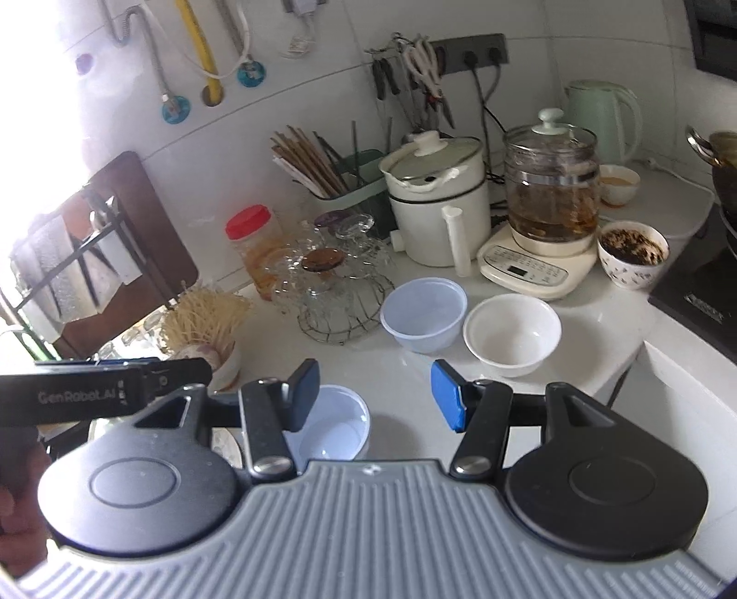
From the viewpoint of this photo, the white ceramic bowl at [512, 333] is 42.4 centimetres away.
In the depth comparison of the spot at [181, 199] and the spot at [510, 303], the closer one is the spot at [510, 303].
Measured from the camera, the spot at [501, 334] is 42.5 centimetres away.
